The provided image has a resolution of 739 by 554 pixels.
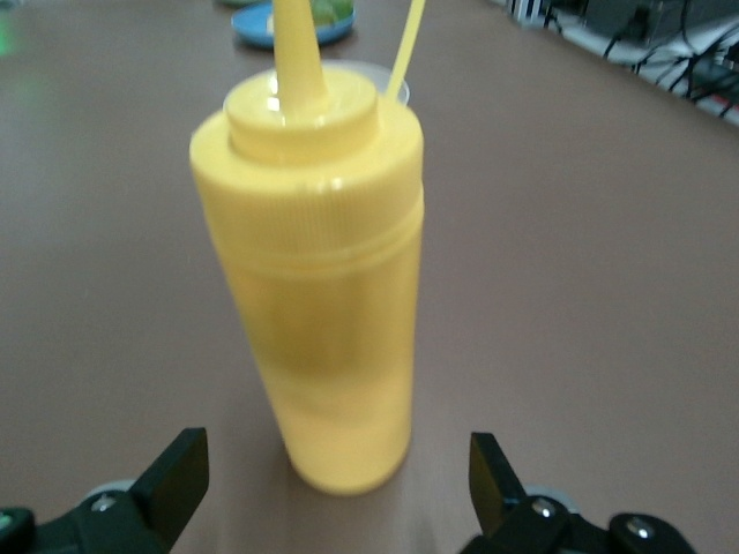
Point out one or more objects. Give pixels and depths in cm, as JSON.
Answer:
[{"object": "yellow bottle", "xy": [311, 264], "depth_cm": 10.3}]

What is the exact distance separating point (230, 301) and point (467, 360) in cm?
15.7

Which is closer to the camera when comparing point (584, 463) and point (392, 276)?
point (392, 276)

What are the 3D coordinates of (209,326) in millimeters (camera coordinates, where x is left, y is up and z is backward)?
(103, -30, -282)

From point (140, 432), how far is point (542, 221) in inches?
12.06

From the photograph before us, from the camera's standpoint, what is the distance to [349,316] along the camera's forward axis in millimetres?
120

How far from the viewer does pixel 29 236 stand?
357 millimetres

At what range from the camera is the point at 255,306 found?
0.118 metres

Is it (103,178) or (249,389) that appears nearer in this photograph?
(249,389)

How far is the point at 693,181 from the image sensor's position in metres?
0.382

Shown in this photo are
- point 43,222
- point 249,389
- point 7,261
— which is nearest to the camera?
point 249,389

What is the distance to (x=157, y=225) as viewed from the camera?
36.0cm

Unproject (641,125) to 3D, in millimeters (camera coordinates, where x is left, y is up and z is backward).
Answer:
(-279, 159, -459)

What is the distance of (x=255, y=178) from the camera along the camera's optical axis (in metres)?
0.092

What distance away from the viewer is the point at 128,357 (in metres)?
0.267

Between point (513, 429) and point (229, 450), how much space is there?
14.4 centimetres

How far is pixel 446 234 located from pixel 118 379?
23.7cm

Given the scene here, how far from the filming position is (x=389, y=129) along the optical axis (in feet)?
0.339
